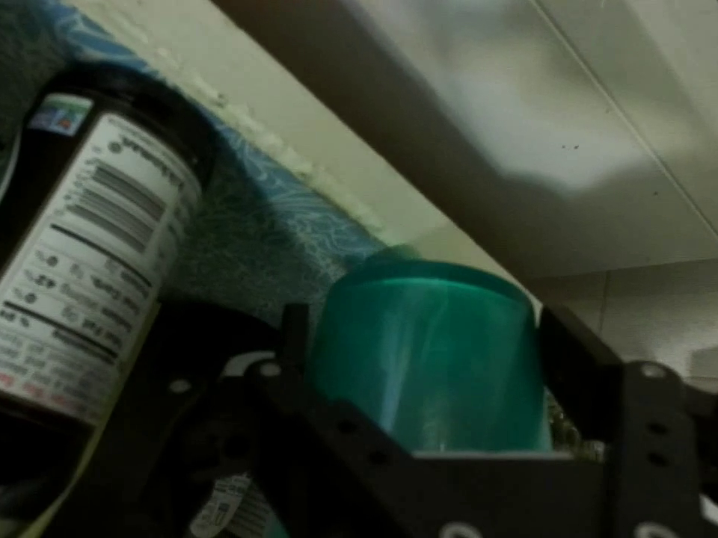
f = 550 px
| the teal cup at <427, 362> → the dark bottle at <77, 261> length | 8.9 cm |
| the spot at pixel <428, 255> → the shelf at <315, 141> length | 5.4 cm |
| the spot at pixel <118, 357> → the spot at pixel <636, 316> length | 35.7 cm |
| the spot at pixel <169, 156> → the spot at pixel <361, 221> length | 6.1 cm |
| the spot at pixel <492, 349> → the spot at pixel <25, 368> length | 11.2 cm |
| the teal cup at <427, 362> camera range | 14.7 cm |
